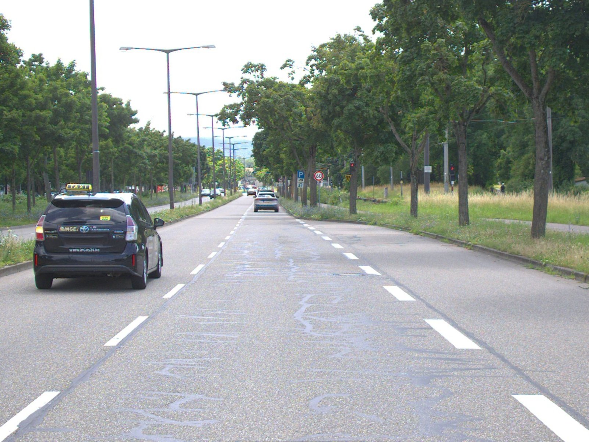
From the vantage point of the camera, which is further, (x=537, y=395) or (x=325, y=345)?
(x=325, y=345)

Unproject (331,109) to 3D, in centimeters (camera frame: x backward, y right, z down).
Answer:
(-6675, 196, -584)

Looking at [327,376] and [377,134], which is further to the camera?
[377,134]

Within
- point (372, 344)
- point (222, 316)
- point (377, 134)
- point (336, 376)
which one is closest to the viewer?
point (336, 376)

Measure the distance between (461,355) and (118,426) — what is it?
4822 mm

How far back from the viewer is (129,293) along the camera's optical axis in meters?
19.2

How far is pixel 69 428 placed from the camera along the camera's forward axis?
328 inches

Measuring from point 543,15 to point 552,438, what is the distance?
24.1 meters

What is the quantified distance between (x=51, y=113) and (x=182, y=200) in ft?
33.9

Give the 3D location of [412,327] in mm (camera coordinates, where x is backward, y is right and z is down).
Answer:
(-14795, 1386, 1237)

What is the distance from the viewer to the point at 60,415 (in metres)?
8.78

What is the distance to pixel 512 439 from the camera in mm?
8100

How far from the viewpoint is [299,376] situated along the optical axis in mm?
10720

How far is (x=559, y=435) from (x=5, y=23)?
65.9 m

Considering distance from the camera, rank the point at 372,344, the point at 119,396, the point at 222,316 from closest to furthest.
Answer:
the point at 119,396
the point at 372,344
the point at 222,316

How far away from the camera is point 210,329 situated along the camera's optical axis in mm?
14361

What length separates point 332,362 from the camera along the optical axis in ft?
38.5

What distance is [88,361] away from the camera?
1165 centimetres

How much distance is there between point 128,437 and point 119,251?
1097cm

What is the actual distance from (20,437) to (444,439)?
2.69 metres

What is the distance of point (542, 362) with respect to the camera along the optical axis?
1199 centimetres

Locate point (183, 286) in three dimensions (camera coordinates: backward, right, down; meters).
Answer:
(-20.94, -1.83, 1.08)

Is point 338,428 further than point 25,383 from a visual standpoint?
No
